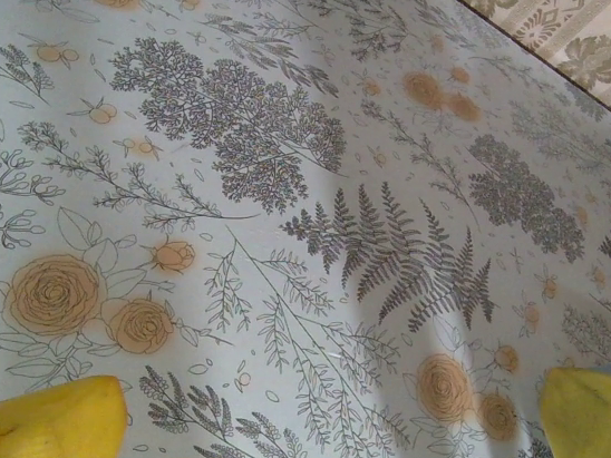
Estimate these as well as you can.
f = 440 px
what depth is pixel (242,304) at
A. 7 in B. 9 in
B. 9 in

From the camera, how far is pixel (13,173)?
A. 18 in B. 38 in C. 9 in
C. 9 in

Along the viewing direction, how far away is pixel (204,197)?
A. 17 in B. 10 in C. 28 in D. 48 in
B. 10 in

